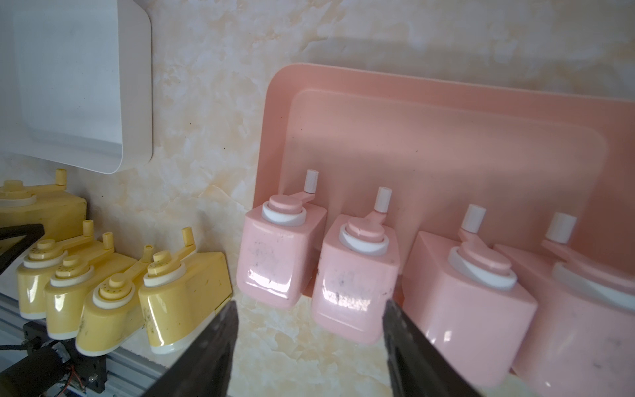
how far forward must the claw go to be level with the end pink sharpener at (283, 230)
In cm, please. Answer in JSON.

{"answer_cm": 6.7}

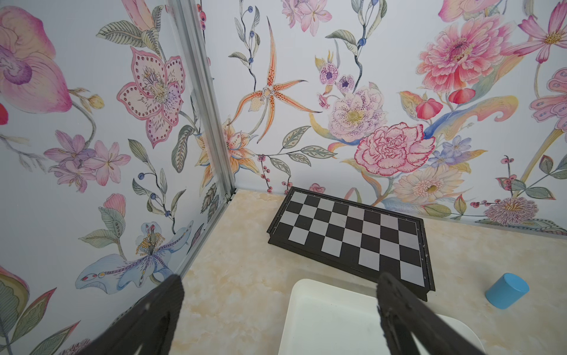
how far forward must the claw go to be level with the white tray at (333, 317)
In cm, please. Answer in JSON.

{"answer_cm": 13.5}

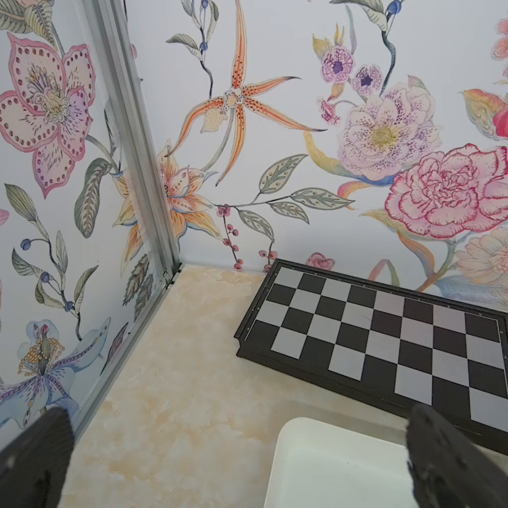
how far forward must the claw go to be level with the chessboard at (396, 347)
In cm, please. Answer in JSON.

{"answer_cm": 24.5}

